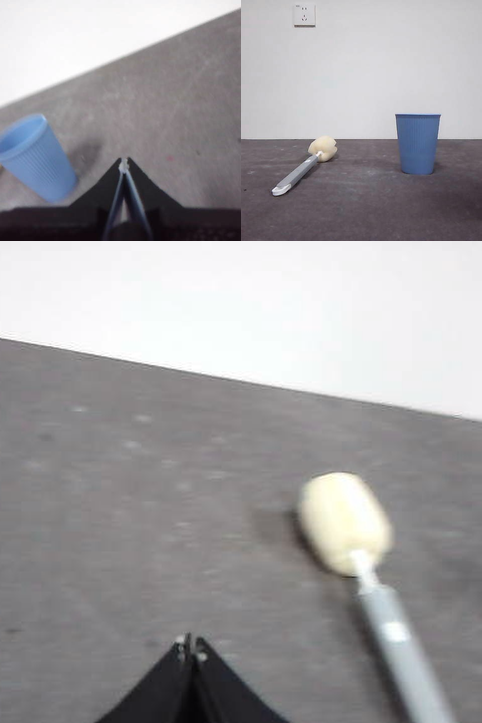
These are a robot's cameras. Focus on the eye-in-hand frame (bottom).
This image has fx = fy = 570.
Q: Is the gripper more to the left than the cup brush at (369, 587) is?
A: Yep.
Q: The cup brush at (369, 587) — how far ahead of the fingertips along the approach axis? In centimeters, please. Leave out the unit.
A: 22.1
